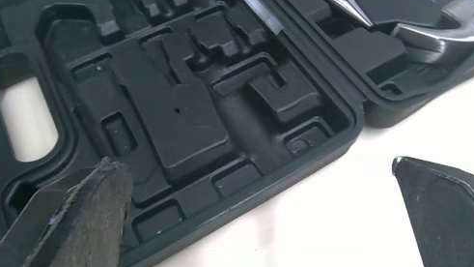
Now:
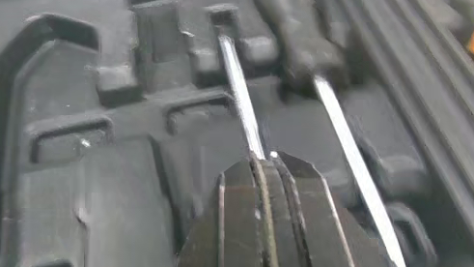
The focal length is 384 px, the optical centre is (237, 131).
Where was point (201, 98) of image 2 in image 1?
[156, 31]
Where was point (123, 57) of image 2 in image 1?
[109, 16]
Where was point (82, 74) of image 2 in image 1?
[83, 33]
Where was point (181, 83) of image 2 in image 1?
[143, 25]
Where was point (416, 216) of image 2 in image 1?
[266, 53]
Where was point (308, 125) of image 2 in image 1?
[212, 27]
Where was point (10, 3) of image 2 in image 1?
[23, 3]
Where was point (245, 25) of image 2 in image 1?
out of view
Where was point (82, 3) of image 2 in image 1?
out of view
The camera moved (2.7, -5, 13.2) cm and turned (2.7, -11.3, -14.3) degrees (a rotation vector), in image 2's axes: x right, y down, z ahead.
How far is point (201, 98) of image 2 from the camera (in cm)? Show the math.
Same point in image 1: (156, 31)
Lens distortion: small
Corrected for the turn = (156, 31) rotated by (-2.7, 11.3, 14.3) degrees = (257, 44)
Parallax in x = 257 - 201 = 56 px
Pixels from centre = 257 - 237 = 20 px
Depth = (focal length * move right - pixels from centre * move ahead) / parallax = (384 * 2.7 - 20 * 13.2) / 56 = (1036.8 - 264) / 56 = 772.8 / 56 = 13.8 cm
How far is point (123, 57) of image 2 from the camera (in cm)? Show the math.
Same point in image 1: (109, 16)
Lens distortion: small
Corrected for the turn = (109, 16) rotated by (-2.7, 11.3, 14.3) degrees = (217, 22)
Parallax in x = 217 - 123 = 94 px
Pixels from centre = 217 - 237 = -20 px
Depth = (focal length * move right - pixels from centre * move ahead) / parallax = (384 * 2.7 - (-20) * 13.2) / 94 = (1036.8 - (-264)) / 94 = 1300.8 / 94 = 13.8 cm
